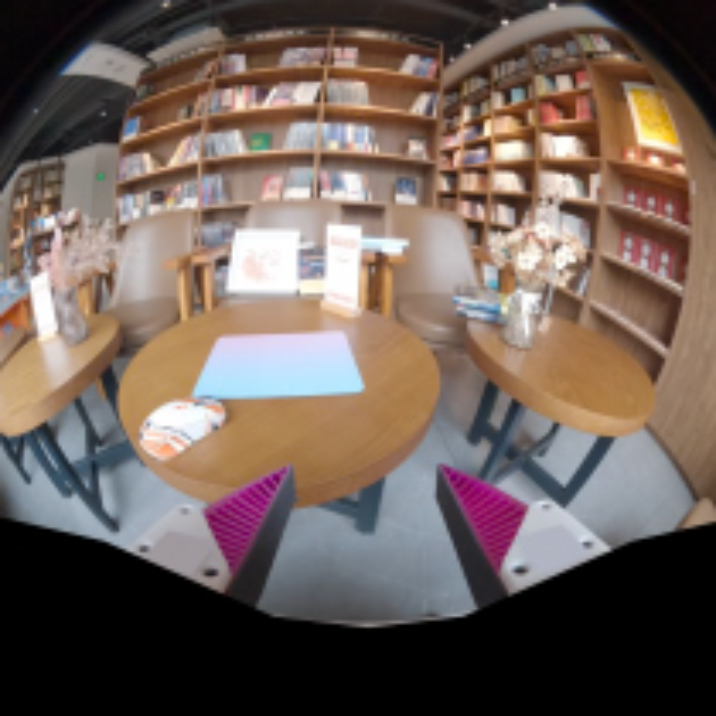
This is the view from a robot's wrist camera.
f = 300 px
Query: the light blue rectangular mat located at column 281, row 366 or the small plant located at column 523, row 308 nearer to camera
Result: I'd say the light blue rectangular mat.
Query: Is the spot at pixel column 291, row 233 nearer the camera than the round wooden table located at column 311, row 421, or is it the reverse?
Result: The round wooden table located at column 311, row 421.
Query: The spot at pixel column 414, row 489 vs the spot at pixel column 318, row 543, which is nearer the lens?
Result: The closer one is the spot at pixel column 318, row 543.
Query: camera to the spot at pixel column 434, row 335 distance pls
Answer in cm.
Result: Maybe 94.9 cm.
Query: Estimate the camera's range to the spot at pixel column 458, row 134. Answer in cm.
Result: The spot at pixel column 458, row 134 sits about 293.7 cm away.
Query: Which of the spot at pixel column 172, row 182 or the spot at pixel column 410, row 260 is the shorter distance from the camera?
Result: The closer one is the spot at pixel column 410, row 260.
